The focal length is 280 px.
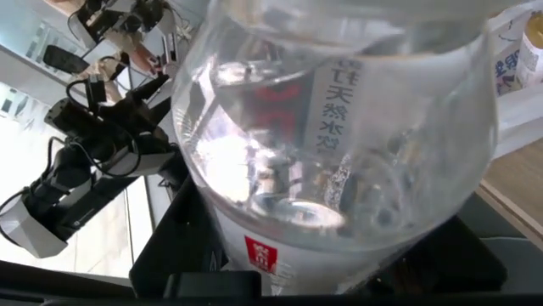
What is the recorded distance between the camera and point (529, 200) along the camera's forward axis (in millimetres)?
415

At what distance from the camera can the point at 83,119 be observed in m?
0.538

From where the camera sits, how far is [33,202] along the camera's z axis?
583 millimetres

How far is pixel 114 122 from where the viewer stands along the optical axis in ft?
1.862

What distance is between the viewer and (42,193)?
0.579 m

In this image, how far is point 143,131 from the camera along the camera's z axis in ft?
1.971

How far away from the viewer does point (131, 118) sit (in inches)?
23.17

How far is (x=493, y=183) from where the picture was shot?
0.447 m

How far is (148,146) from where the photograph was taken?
60.2 centimetres
